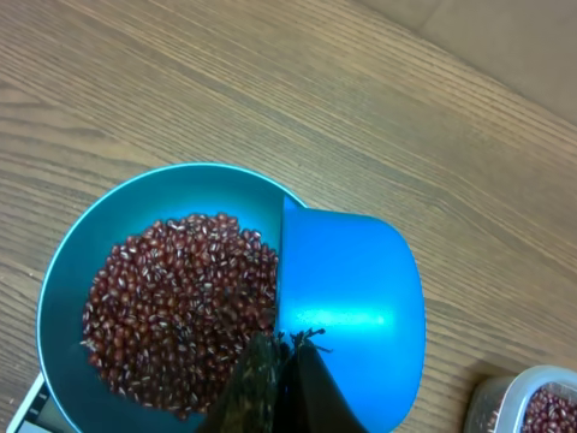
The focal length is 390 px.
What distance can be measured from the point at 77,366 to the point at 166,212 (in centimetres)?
10.5

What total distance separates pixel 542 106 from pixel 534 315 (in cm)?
22.8

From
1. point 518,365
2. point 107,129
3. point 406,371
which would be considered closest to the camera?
point 406,371

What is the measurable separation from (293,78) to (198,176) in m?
0.17

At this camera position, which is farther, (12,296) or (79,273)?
(12,296)

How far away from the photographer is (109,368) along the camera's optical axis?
22.9 centimetres

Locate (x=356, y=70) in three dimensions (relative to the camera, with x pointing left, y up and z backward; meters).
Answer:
(-0.067, 0.145, -0.385)

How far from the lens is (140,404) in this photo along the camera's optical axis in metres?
0.23

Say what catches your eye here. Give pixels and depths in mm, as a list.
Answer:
- bright-blue bowl [66,277]: 213 mm
- small blue scoop [350,300]: 107 mm

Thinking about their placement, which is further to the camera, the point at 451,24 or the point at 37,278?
the point at 451,24

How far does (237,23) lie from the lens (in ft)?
1.21

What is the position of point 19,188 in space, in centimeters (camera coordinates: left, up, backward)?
(20.7, 2.2, -29.9)

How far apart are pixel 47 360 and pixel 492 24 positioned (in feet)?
1.46

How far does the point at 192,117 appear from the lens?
1.115 ft

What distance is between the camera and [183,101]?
0.34 meters

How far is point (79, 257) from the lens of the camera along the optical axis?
22.0cm

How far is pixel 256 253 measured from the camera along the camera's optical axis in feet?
0.92

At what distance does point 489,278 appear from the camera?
1.203 ft
